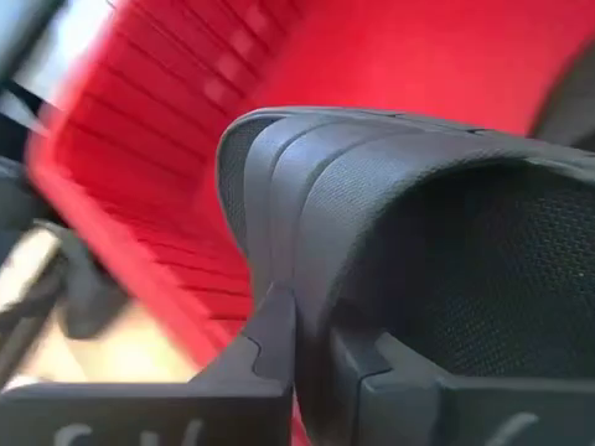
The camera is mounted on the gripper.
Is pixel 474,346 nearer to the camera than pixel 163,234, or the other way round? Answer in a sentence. It's pixel 474,346.
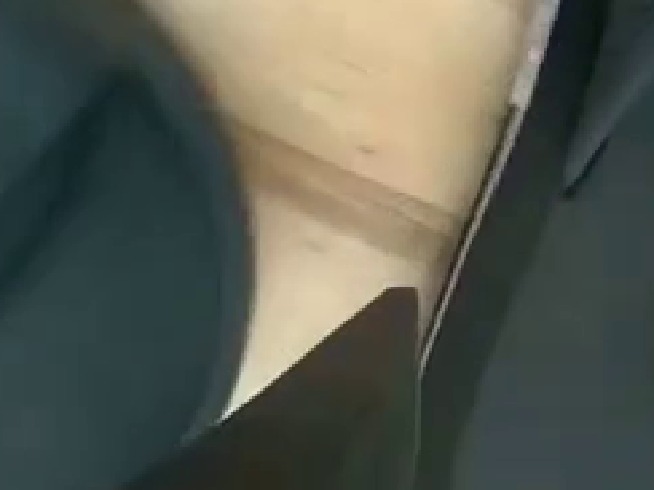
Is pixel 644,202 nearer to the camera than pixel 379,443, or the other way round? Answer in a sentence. It's pixel 379,443.
